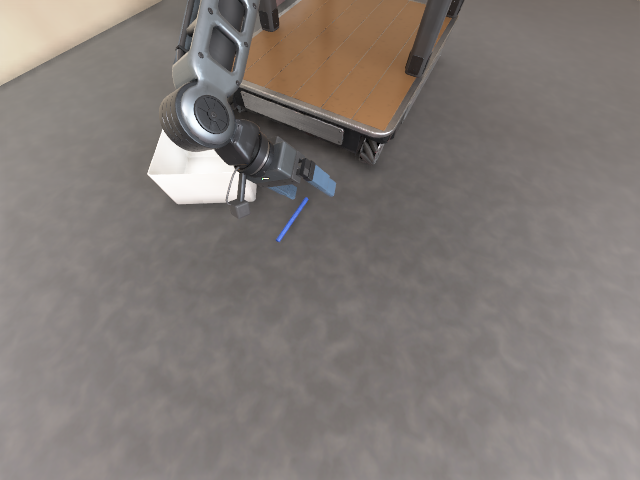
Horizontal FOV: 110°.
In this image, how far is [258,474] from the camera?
1.285 ft

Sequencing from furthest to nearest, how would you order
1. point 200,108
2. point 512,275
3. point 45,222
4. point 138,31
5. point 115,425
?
point 138,31
point 45,222
point 512,275
point 115,425
point 200,108

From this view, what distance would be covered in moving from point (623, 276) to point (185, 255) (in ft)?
3.558

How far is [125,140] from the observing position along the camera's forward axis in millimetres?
726

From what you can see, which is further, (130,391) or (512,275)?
(512,275)

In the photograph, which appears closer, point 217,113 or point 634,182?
point 217,113

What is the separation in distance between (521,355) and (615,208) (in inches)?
21.88

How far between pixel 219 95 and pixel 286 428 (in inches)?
21.56

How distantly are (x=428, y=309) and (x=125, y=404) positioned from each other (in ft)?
2.119

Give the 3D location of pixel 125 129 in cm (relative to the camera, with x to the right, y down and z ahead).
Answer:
(-64.6, -36.7, 74.7)

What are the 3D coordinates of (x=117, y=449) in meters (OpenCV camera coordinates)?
(-0.363, 0.376, 0.403)

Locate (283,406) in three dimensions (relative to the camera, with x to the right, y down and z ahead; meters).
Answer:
(-0.070, 0.321, 0.433)

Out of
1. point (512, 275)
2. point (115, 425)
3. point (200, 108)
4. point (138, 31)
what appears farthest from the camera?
point (138, 31)

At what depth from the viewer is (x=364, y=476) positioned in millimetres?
393

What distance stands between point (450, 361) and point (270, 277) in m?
0.430

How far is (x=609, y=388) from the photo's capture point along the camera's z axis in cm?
45.3

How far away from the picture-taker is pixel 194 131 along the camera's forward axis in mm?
255

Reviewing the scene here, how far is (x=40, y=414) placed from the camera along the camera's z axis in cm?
42.3

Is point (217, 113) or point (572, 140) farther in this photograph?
point (572, 140)

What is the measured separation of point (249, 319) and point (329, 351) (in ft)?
0.616

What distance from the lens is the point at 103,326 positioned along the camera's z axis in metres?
0.490

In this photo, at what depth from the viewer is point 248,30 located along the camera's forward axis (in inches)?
11.11

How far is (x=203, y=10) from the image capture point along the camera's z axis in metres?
0.245
